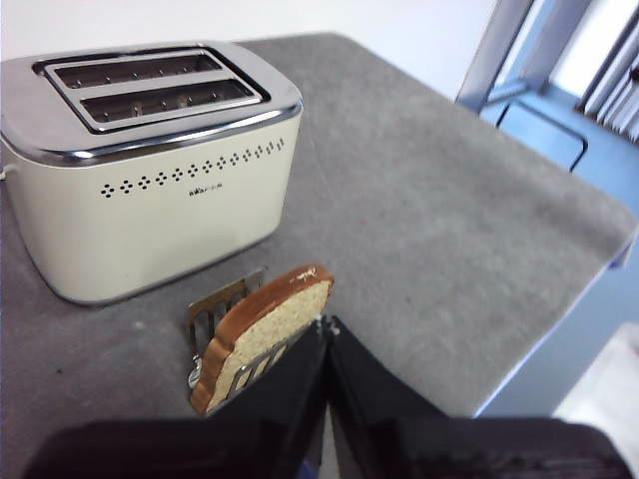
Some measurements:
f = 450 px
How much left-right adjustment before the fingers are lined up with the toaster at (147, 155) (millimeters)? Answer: 132 millimeters to the left
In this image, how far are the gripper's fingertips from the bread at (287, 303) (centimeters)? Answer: about 18.0 centimeters
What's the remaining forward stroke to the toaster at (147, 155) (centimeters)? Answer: about 22.1 centimeters
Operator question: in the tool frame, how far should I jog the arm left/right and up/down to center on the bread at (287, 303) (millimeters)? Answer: 27 millimeters to the left, 78 millimeters down
